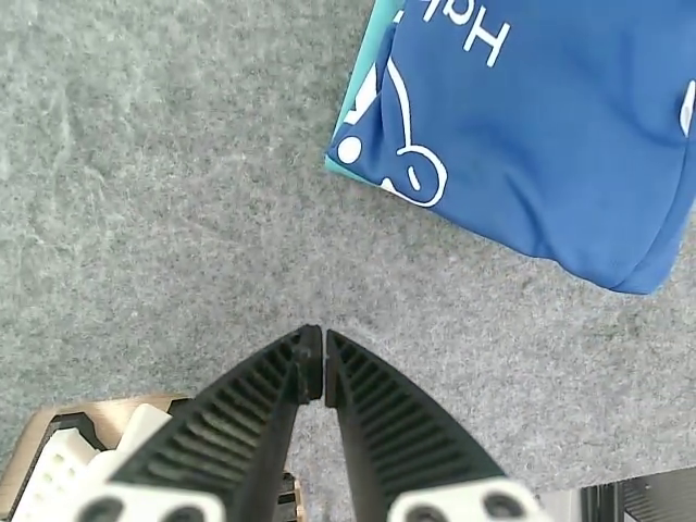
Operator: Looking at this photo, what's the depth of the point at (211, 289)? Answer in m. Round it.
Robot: Somewhere near 0.24 meters.
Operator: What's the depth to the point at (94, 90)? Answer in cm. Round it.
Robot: The depth is 22 centimeters.
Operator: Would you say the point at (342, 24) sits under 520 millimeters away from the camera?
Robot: yes
